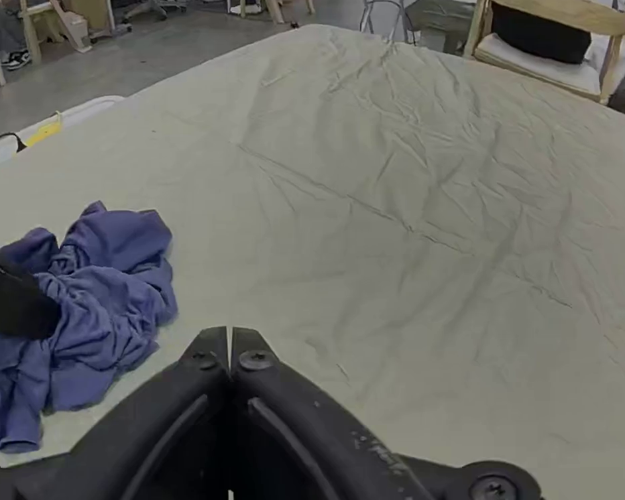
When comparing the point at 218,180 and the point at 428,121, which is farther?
the point at 428,121

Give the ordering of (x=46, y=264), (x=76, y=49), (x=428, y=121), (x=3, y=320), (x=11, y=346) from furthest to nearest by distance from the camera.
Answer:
1. (x=76, y=49)
2. (x=428, y=121)
3. (x=46, y=264)
4. (x=11, y=346)
5. (x=3, y=320)

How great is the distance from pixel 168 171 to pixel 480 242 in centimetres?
40.0

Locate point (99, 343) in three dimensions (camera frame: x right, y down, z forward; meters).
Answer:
(-0.162, 0.081, 0.265)

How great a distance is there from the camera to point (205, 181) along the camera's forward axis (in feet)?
1.521

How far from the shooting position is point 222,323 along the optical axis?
334mm

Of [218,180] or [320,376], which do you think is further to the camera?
[218,180]

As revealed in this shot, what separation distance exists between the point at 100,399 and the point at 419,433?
25.3 centimetres

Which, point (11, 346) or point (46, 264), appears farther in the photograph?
point (46, 264)

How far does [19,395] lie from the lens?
0.751 ft

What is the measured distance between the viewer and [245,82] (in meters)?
0.673

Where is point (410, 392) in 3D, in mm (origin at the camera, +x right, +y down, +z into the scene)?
(83, 119, 302)

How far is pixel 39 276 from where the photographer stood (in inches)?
10.47

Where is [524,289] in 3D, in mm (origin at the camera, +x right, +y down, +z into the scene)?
(227, 51, 376)

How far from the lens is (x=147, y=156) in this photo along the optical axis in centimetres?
48.9

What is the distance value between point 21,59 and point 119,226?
2.990 m

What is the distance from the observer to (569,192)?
0.492m

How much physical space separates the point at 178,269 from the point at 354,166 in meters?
0.269

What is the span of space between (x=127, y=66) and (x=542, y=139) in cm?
232.9

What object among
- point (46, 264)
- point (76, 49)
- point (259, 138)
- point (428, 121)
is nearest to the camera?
point (46, 264)

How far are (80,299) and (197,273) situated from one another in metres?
0.123

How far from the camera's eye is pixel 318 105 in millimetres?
616

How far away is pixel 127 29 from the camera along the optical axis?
99.43 inches
